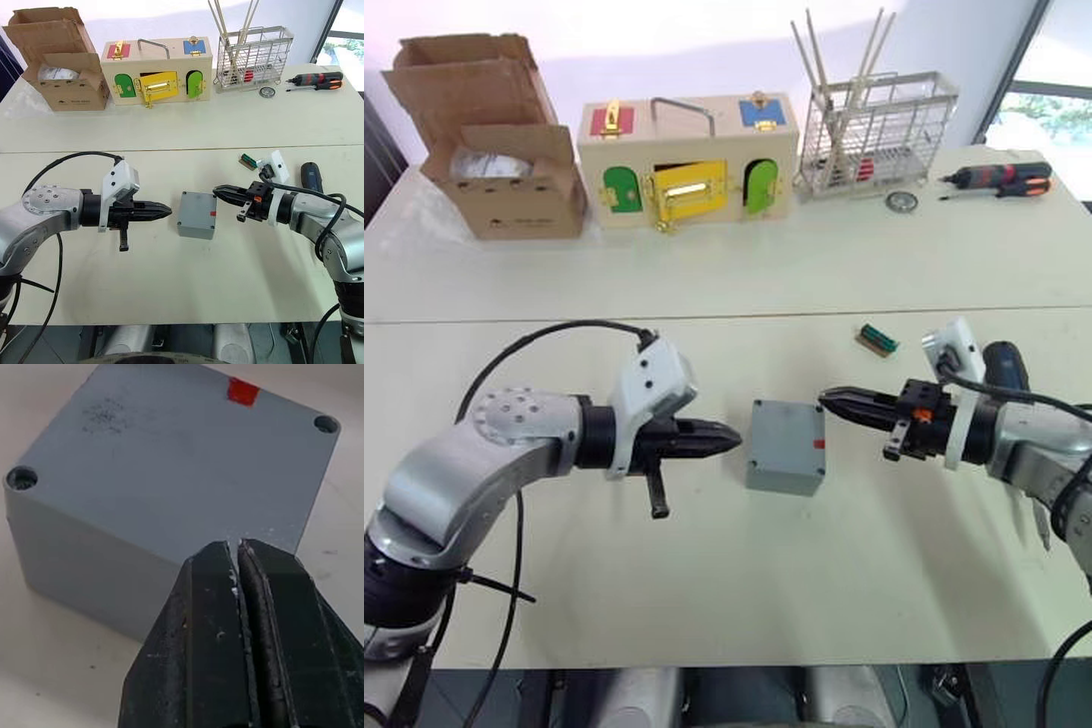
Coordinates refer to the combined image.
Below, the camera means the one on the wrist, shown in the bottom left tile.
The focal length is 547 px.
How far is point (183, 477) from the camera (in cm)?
14.3
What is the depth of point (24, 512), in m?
0.139
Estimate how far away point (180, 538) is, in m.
0.132
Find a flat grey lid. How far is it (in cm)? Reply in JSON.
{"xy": [156, 439], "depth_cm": 15.0}
